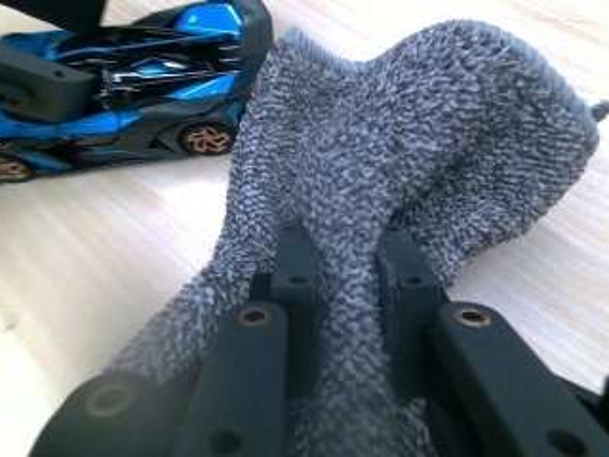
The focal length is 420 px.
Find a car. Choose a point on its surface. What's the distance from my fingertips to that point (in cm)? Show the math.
Where the fingertips would meet: pixel (334, 252), depth ≈ 11.2 cm
Car: pixel (172, 63), depth ≈ 16.4 cm
Forward = object depth - fingertip depth = 16.4 - 11.2 = 5.2 cm
Right of the fingertips ≈ -6.1 cm
Down from the fingertips ≈ -7.2 cm
Distance = sqrt(forward^2 + right^2 + down^2) = sqrt(5.2^2 + (-6.1)^2 + (-7.2)^2) = 10.8 cm
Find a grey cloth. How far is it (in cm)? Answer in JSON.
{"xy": [434, 138], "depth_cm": 8.8}
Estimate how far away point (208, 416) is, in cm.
4.9
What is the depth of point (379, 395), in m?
0.073
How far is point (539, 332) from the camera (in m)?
0.140
